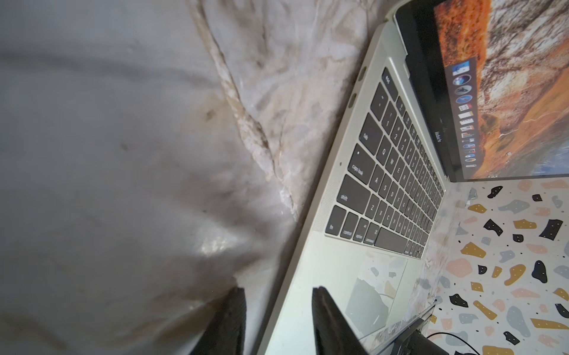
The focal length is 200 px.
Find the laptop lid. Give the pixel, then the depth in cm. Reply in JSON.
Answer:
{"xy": [492, 76], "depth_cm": 13.4}

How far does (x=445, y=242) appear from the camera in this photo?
1.571 feet

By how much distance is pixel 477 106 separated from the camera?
16.0 centimetres

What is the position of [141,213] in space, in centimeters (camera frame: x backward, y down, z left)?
(-6.3, 0.8, 4.4)

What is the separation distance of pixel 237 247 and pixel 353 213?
0.280 ft

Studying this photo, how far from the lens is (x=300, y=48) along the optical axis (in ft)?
0.29

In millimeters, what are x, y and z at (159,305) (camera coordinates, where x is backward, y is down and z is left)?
(-73, 41, 44)

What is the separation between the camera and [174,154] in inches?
2.54

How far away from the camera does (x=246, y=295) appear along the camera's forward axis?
0.10 m

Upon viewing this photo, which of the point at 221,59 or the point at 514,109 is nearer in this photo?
the point at 221,59

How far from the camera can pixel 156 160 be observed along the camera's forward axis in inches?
2.43

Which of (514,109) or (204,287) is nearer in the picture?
(204,287)

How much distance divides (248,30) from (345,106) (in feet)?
0.22

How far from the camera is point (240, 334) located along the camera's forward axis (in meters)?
0.08

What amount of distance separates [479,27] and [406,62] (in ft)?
0.11

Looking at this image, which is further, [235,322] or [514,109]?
[514,109]

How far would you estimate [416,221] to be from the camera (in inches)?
9.55

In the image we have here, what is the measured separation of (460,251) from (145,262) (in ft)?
2.72
